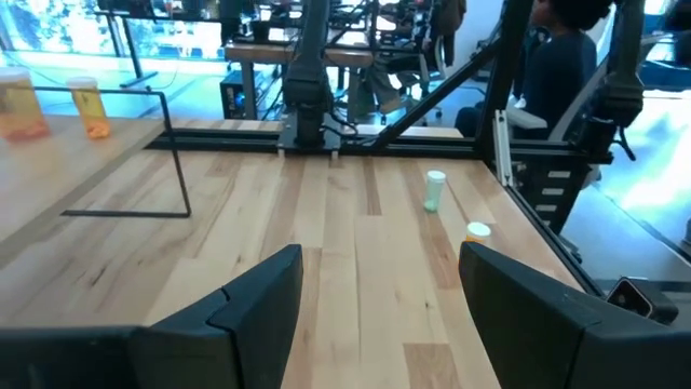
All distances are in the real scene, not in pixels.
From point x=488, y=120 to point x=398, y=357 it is 0.534 m.
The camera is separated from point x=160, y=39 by 3.814 m.
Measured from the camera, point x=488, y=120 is 0.702 m away.
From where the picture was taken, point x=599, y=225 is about 2.227 m away.
